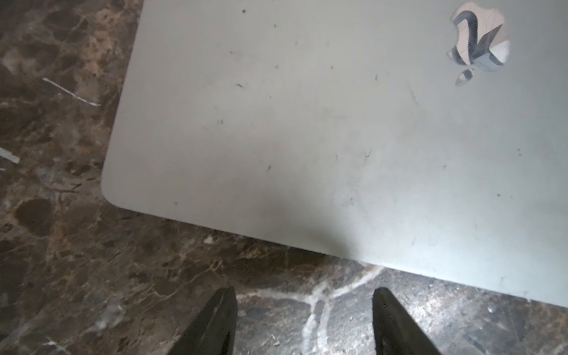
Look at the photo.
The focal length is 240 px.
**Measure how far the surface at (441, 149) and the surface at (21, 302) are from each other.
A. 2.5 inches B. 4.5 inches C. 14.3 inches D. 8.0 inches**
D.

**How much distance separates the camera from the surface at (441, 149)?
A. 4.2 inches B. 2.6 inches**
A.

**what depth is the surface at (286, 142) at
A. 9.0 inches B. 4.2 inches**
B.

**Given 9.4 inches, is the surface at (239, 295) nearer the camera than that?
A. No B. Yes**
B.

